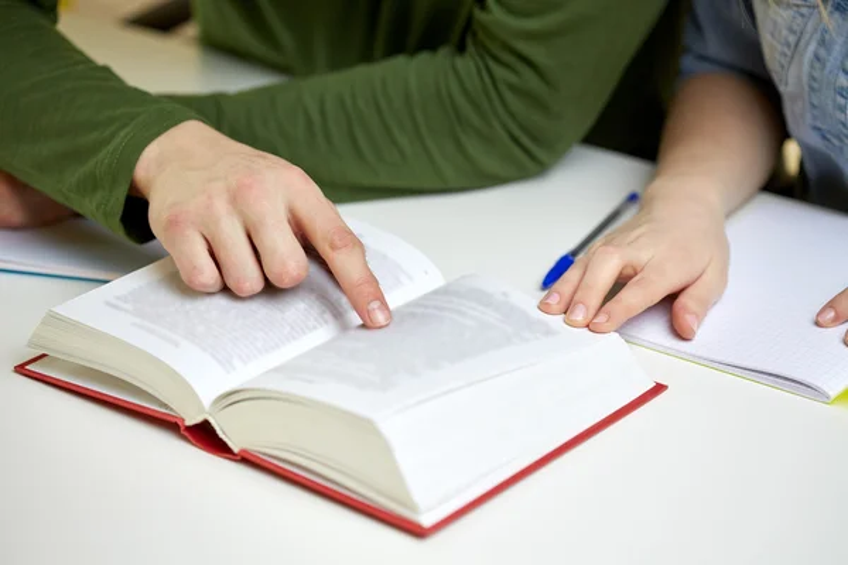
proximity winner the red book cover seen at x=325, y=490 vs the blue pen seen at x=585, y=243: red book cover
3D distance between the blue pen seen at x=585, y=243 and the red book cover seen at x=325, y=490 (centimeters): 27.8
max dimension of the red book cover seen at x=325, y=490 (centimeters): 28.7
